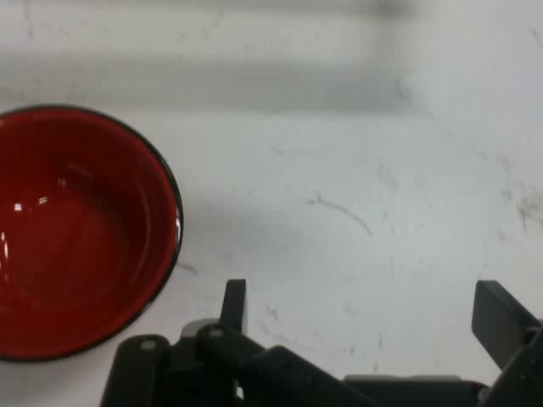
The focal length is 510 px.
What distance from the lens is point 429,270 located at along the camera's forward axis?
0.383 metres

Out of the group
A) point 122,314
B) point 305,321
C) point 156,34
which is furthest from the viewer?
point 156,34

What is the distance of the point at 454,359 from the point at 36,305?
0.283 metres

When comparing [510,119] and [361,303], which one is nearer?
[361,303]

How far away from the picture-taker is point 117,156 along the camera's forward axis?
0.333 m

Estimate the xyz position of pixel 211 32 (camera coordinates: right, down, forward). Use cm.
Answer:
(-5.0, -14.1, 42.7)

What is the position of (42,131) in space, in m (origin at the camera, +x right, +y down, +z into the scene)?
(-0.143, -0.045, 0.324)

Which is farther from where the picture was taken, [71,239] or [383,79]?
[383,79]

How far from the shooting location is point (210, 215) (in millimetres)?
374

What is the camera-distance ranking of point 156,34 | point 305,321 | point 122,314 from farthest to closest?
point 156,34
point 305,321
point 122,314

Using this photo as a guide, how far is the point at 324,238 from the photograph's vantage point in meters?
0.380

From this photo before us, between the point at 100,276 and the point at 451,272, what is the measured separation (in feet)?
0.825

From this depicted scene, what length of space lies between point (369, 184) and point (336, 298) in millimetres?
95

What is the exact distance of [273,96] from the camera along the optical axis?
415 mm

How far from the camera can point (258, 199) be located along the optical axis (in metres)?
0.383

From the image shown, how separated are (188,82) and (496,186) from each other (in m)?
0.260

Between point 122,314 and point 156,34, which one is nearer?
point 122,314

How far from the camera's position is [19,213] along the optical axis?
34.6 cm

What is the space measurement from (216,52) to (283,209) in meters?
0.144

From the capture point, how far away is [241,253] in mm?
368

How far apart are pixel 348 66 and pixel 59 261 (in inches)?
10.72

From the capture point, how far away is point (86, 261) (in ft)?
1.133

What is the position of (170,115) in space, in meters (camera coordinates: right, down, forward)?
(-0.079, -0.067, 0.397)
